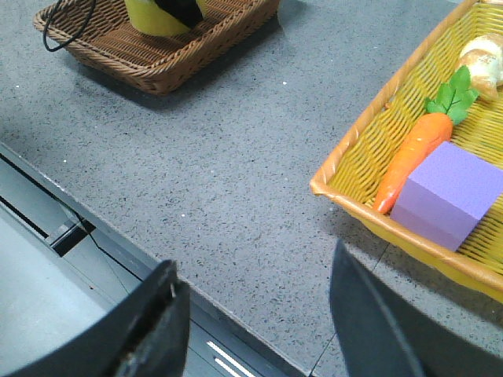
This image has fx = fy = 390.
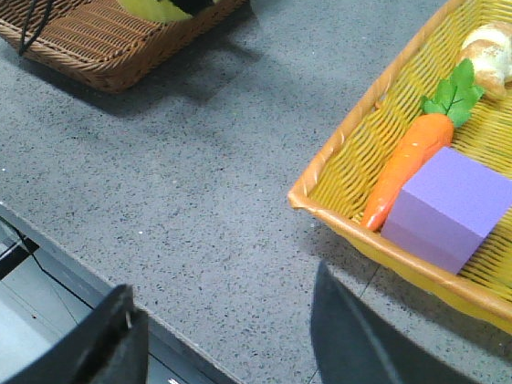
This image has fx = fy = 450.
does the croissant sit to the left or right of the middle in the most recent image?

Right.

